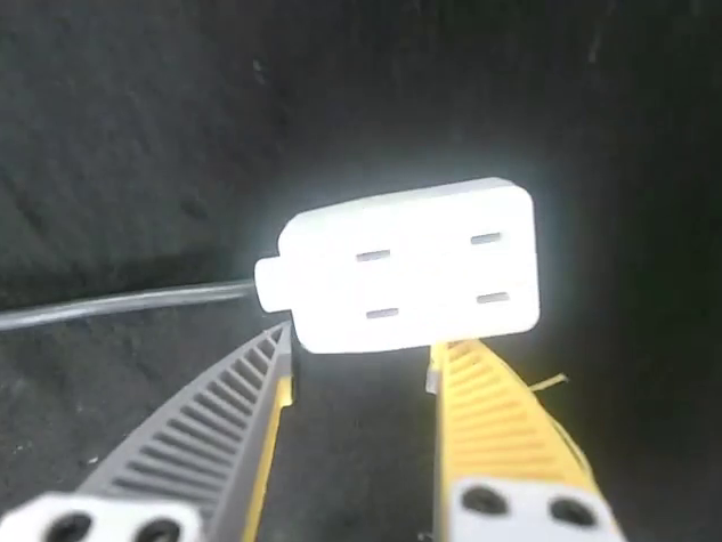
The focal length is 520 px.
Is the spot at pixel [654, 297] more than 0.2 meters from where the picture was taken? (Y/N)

N

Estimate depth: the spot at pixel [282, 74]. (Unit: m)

0.110 meters

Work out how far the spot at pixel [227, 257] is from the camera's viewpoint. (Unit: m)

0.124 meters

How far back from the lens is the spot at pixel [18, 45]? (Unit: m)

0.106 meters

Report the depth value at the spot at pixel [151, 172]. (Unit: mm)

116 millimeters

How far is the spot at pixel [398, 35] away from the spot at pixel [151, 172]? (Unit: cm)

6.2 centimeters

